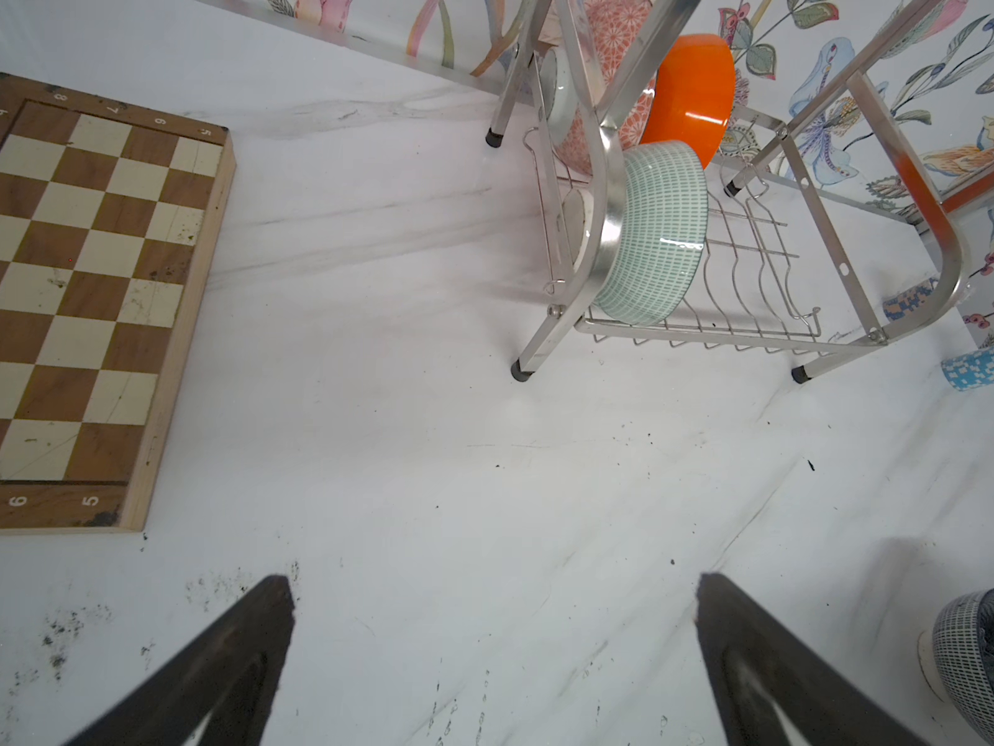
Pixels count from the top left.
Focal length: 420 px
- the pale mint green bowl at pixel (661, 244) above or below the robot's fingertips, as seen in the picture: Above.
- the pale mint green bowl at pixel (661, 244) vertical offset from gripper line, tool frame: 1.4 inches up.
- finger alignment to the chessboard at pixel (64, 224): 9.3 inches left / 1.9 inches up.
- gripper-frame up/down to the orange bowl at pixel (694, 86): 4.7 inches up.
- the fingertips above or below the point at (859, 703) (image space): Above.
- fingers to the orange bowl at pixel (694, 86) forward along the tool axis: 11.4 inches.
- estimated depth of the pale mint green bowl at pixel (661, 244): 9.5 inches.
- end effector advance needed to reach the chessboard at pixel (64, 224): 6.9 inches.
